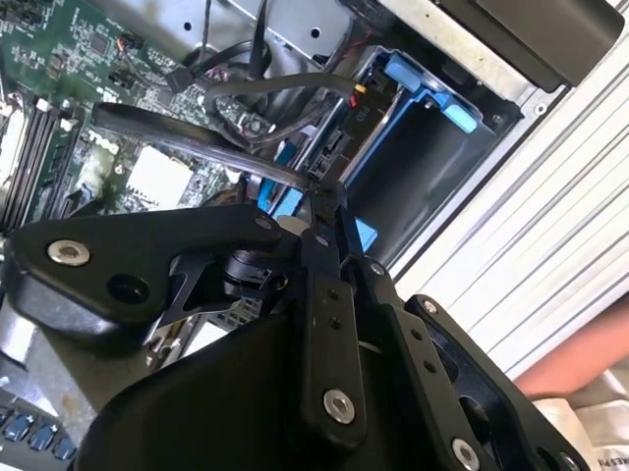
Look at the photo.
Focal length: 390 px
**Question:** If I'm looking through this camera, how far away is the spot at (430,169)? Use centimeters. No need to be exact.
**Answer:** 23

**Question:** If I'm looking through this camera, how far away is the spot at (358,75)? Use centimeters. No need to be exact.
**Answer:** 17

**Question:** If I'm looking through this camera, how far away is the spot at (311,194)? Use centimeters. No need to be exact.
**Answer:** 15

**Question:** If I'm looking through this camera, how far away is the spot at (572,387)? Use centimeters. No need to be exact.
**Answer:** 56

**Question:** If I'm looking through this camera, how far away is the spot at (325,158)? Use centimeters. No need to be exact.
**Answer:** 19

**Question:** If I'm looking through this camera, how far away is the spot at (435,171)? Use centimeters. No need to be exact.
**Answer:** 22

